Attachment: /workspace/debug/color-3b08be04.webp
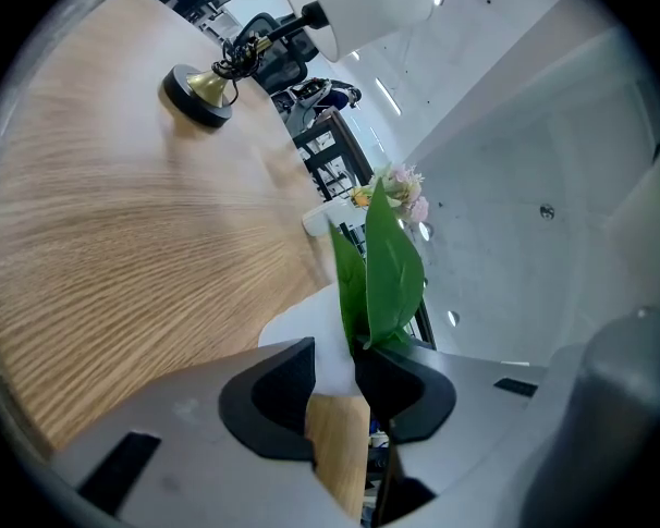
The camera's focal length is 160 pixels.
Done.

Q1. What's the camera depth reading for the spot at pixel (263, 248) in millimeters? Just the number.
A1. 211

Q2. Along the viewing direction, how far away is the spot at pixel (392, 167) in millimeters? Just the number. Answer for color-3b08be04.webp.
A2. 330

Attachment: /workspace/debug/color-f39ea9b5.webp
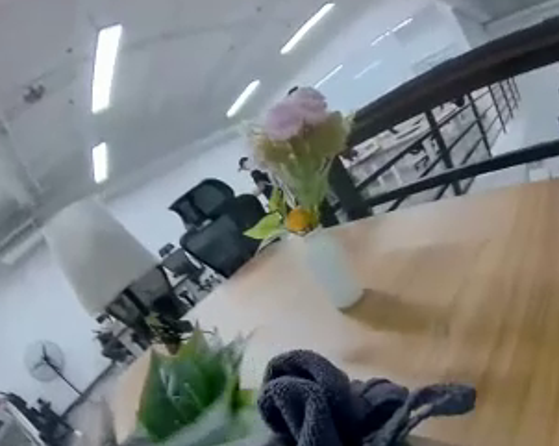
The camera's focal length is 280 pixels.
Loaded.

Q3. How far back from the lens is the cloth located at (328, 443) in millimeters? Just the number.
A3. 58

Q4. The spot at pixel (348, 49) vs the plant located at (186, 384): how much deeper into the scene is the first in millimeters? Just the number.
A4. 4462

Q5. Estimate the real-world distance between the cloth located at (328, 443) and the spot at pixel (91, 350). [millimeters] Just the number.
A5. 6056

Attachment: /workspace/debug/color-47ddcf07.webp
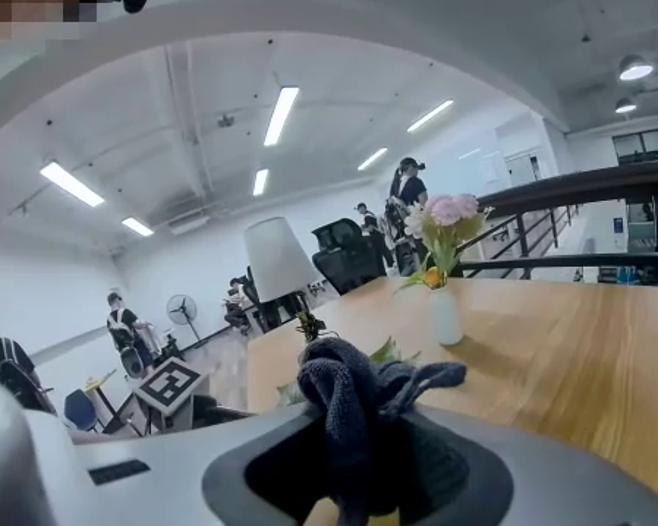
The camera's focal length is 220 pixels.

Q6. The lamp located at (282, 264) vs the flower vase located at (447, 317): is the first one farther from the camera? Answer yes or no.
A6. Yes

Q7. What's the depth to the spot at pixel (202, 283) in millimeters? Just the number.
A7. 5178

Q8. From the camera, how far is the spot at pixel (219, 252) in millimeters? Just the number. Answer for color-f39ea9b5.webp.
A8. 1466

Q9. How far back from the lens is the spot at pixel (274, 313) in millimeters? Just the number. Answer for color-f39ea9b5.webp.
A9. 533

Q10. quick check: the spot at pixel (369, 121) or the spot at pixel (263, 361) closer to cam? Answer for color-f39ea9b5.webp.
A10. spot at pixel (263, 361)

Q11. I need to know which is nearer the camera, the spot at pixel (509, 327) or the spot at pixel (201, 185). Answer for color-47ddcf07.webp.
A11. spot at pixel (509, 327)

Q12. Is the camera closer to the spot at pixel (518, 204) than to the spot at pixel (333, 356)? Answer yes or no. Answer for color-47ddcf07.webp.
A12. No

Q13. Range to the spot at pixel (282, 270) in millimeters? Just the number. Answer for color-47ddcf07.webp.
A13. 489

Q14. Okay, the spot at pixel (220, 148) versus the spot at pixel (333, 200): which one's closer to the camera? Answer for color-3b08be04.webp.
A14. spot at pixel (220, 148)

